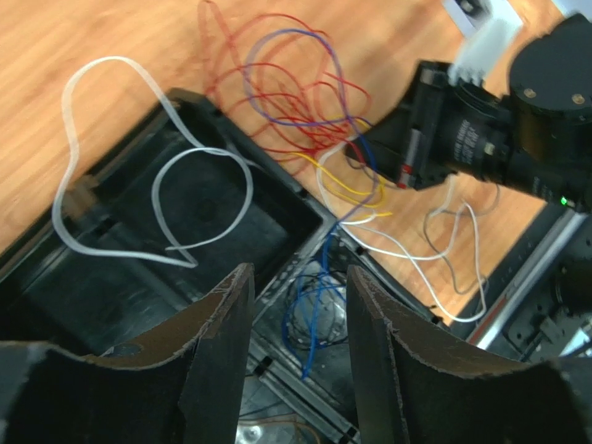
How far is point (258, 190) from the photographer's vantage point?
374 millimetres

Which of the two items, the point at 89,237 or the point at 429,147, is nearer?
the point at 89,237

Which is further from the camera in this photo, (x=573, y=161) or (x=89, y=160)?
(x=89, y=160)

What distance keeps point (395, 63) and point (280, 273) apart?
0.882ft

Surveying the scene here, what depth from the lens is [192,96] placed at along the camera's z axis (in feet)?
1.037

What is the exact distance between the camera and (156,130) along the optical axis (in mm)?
332

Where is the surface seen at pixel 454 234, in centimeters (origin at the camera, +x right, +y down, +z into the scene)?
(17.1, 1.4, 42.8)

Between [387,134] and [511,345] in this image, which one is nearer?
[387,134]

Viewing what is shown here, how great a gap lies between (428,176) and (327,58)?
17.5cm

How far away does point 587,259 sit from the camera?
1.393 feet

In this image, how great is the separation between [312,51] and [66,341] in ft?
1.166

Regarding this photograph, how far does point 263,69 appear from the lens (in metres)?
0.396

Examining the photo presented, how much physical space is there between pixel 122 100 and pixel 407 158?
0.259m

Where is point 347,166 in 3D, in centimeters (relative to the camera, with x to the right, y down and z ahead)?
(5.2, -5.6, 40.8)

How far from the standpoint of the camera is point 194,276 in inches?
14.00

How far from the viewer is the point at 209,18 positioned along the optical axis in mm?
388

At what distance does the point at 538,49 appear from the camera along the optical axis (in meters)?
0.207

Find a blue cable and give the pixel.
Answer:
[313, 295]
